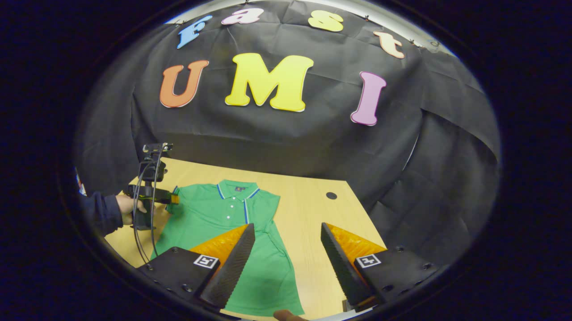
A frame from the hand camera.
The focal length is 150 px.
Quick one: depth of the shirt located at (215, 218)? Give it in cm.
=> Around 40cm.
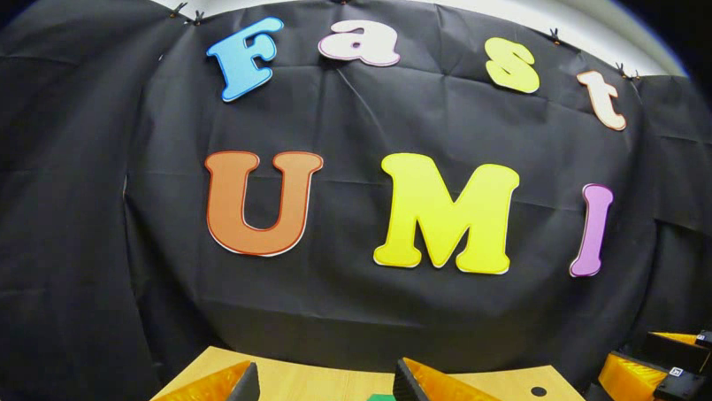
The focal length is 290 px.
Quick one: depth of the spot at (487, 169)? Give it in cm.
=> Around 69cm.
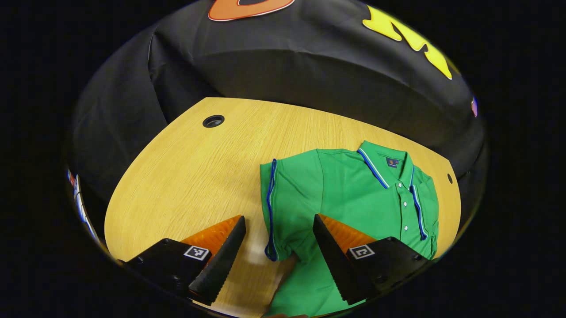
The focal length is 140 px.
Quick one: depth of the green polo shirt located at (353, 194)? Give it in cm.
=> Around 20cm.
